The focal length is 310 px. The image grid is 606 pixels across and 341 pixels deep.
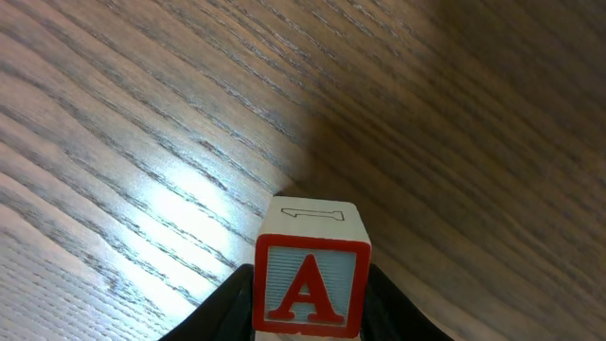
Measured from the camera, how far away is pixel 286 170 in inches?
4.14

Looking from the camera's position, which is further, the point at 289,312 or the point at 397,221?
the point at 397,221

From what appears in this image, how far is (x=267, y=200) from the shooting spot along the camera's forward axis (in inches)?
4.24

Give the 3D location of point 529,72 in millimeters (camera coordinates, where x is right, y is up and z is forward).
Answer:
(72, 32, 98)

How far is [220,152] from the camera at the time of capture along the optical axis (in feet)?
0.340

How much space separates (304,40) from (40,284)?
0.433ft

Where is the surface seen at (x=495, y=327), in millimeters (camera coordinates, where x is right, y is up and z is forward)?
(75, -61, 120)

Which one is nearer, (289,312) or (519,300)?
(289,312)

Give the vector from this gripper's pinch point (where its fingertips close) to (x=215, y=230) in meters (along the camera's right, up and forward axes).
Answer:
(-0.031, 0.012, 0.015)

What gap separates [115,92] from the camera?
0.099m

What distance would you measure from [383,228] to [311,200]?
29 millimetres

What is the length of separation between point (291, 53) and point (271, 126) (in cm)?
2.4

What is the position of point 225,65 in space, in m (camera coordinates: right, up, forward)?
(-0.025, 0.033, 0.097)

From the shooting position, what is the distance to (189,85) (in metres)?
0.099

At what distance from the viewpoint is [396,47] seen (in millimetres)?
96

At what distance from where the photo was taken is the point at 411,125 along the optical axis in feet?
0.334

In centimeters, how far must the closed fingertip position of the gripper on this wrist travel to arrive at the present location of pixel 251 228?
2.7

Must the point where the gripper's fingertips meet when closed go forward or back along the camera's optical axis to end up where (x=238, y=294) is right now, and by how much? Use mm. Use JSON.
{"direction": "back", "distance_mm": 23}

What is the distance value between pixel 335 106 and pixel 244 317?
0.067m

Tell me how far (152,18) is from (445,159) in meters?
0.105

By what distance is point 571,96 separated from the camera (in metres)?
0.099

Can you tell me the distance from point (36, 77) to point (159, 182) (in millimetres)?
50

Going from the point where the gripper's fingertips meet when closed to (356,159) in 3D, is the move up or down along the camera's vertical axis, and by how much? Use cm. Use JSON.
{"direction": "up", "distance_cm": 3.8}

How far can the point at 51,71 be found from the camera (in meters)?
0.098
